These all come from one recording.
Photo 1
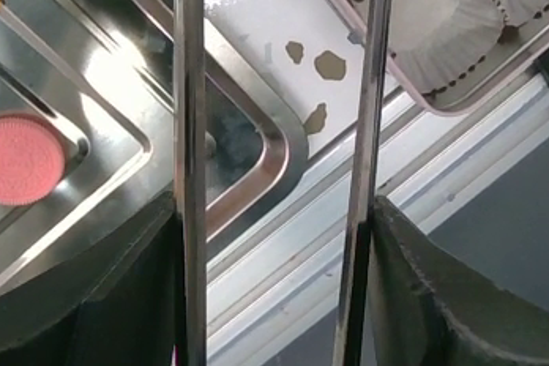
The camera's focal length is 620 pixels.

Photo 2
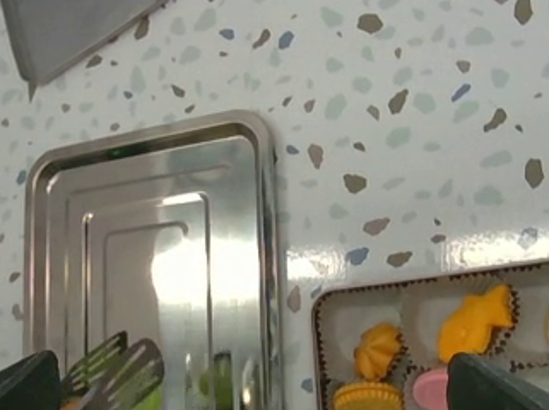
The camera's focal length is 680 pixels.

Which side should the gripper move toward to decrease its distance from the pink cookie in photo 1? Left.
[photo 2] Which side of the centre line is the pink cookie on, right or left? Right.
